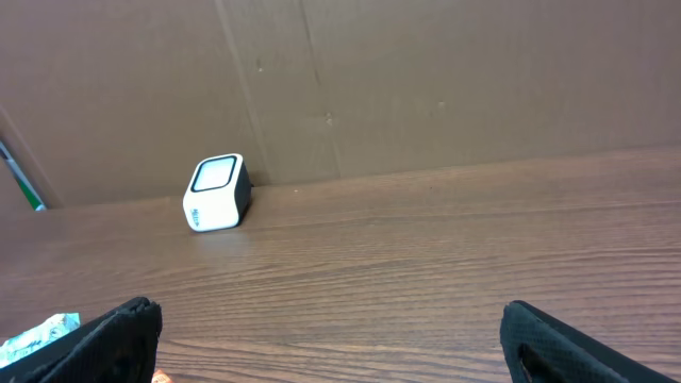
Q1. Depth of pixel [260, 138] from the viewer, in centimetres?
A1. Looks like 67.1 centimetres.

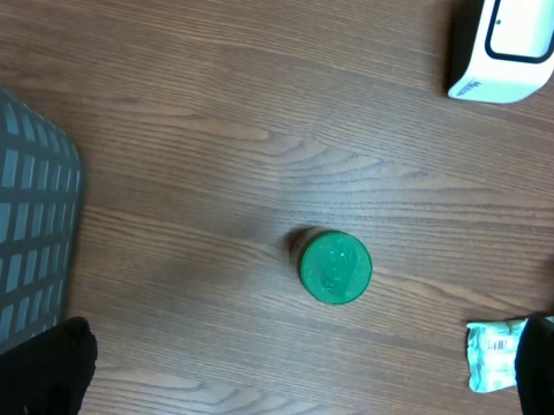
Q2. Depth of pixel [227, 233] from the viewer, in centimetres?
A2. Looks like 41.3 centimetres.

